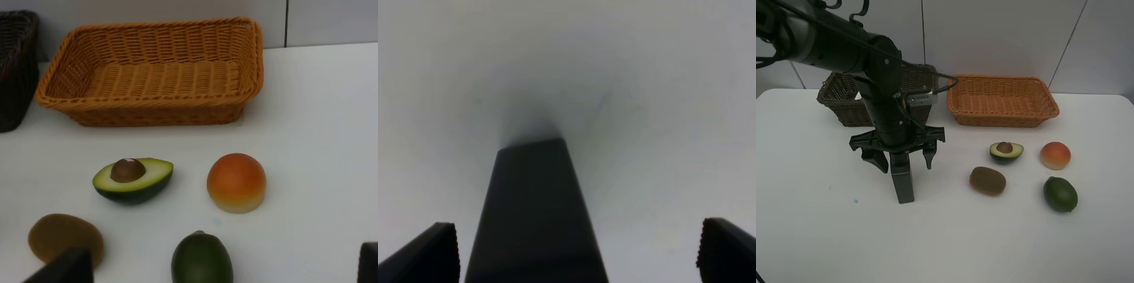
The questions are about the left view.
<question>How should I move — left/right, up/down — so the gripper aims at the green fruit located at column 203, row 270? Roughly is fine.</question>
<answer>0.01 m to the left and 0.15 m down to line up with the green fruit located at column 203, row 270.</answer>
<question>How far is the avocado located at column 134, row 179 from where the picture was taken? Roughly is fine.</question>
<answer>Roughly 0.45 m from the viewpoint.</answer>
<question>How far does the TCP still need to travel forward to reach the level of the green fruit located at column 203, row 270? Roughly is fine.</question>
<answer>About 0.19 m.</answer>
